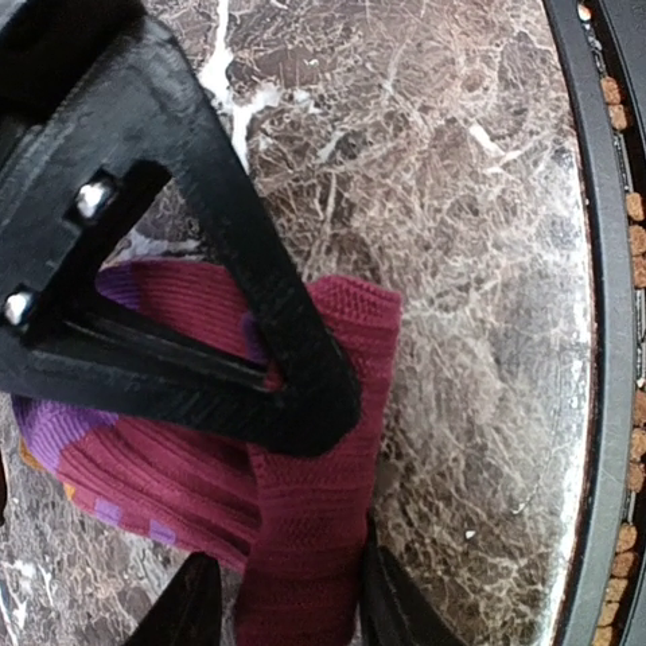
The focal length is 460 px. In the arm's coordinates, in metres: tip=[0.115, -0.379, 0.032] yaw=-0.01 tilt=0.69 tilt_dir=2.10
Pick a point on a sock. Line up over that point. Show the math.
Sock: at (300, 579)
Going straight down, the gripper lands at: (289, 565)
Gap right in the image ~ 0.005 m
Gap up in the image ~ -0.001 m
Image right, in the arm's axes = (cos(yaw), sin(yaw)) = (cos(-0.01), sin(-0.01)) = (1.000, -0.010)
Image up, in the arm's axes = (-sin(yaw), cos(yaw)) = (0.010, 1.000)
Move = gap right * image right + gap up * image up = 0.005 * (1.000, -0.010) + (-0.001) * (0.010, 1.000) = (0.005, -0.001) m
Target = tip + move = (0.115, -0.379) + (0.005, -0.001) = (0.120, -0.380) m
Distance to move = sqrt(0.005**2 + (-0.001)**2) = 0.005 m
Lined up before moving (within 0.02 m)? 0.005 < 0.02, so yes
